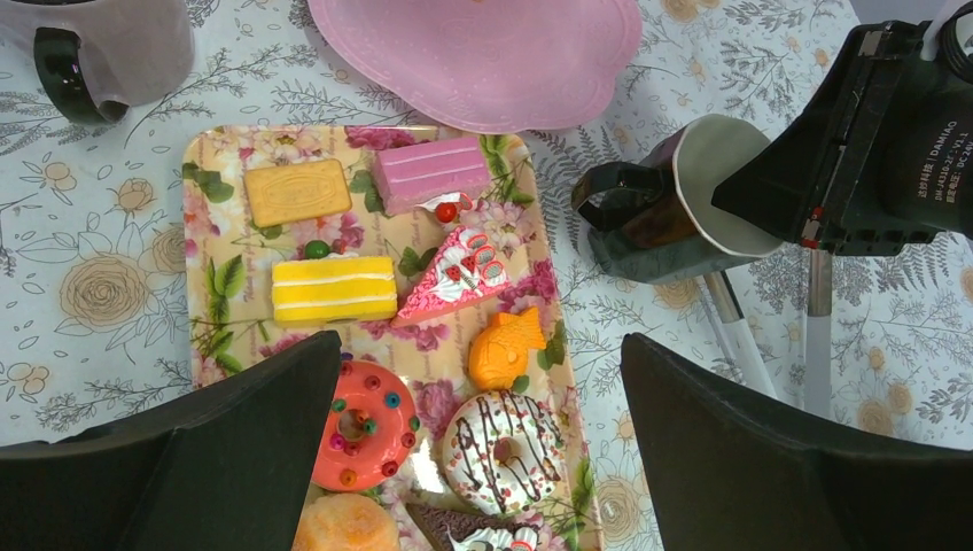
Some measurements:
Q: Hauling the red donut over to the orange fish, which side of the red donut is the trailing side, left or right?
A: Left.
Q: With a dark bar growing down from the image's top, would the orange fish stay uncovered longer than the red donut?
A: No.
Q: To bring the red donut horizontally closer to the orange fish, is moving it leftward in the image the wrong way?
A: Yes.
